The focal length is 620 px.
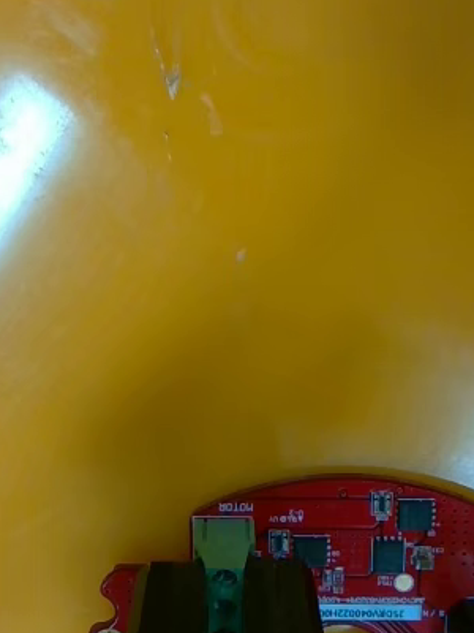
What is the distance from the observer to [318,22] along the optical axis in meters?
0.08

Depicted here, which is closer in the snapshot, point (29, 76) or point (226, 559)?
point (29, 76)

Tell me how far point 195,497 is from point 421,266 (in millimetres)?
55

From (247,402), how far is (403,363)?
0.086 ft

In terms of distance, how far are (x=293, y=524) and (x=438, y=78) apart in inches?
3.01

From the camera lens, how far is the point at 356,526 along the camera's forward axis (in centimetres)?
11.1

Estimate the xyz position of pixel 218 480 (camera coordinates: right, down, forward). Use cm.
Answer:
(-0.3, 2.8, 10.9)

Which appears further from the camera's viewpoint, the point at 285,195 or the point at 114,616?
the point at 114,616

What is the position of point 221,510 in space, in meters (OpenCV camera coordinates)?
(-0.003, 0.034, 0.110)

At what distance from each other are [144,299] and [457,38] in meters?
0.06

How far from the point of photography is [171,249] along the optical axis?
95 millimetres

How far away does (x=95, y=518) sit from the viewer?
0.368ft

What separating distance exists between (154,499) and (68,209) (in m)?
0.05

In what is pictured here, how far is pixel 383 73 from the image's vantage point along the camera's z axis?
8.6 centimetres

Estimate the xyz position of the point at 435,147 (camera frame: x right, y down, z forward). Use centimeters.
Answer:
(2.9, -2.5, 9.0)

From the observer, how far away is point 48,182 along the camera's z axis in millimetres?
91

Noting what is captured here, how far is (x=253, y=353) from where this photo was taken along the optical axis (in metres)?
0.10

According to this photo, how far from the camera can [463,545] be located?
11.2 cm

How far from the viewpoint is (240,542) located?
0.11 meters

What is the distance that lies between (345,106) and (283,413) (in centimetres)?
5.0

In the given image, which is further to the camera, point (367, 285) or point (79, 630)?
point (79, 630)
